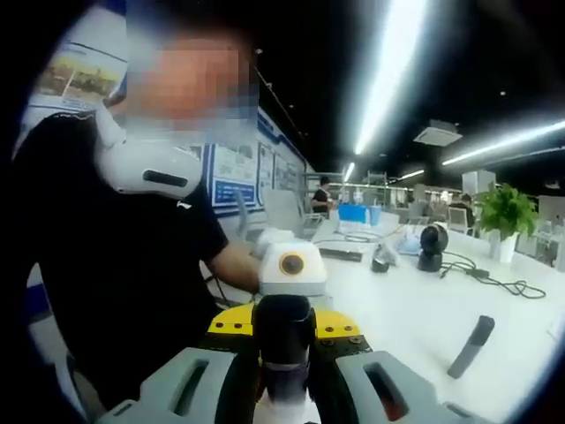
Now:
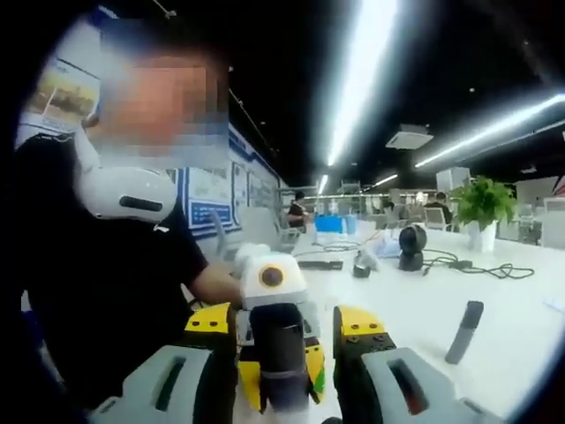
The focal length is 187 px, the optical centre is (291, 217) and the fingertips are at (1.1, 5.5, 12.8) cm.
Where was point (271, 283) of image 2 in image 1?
[291, 270]
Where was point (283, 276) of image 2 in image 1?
[304, 265]
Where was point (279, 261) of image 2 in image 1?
[301, 249]
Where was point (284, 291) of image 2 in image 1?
[303, 281]
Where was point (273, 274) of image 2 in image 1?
[293, 261]
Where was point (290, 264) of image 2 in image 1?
[311, 253]
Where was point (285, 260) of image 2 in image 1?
[307, 248]
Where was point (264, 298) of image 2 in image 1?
[282, 285]
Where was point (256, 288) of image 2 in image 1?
[275, 274]
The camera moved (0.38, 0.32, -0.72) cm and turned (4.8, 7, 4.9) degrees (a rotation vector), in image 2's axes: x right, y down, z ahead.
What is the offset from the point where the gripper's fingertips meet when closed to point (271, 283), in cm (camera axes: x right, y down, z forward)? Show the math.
In image 1: (291, 270)
Lens distortion: small
With the camera's turn undone = (291, 270) rotated by (-4.8, -7, -4.9) degrees = (273, 289)
Shift in y = 289 - 283 = 6 px, too small to triangulate
Depth by eye ~ 19.1 cm
Right of the camera ~ -2.2 cm
Down from the camera ~ 7.1 cm
Offset = (right, down, depth) - fingertips = (-2.2, 7.1, 19.1) - (1.1, 5.5, 12.8) = (-3.3, 1.6, 6.3) cm
Between the fingers? no
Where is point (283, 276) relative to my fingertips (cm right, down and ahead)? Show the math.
In image 1: (304, 265)
Lens distortion: small
With the camera's turn undone = (304, 265) rotated by (-4.8, -7, -4.9) degrees = (286, 282)
Shift in y = 282 - 276 = 6 px, too small to triangulate
Depth by eye ~ 19.6 cm
Right of the camera ~ -0.8 cm
Down from the camera ~ 6.5 cm
Offset = (right, down, depth) - fingertips = (-0.8, 6.5, 19.6) - (1.1, 5.5, 12.8) = (-1.9, 1.0, 6.8) cm
Between the fingers? no
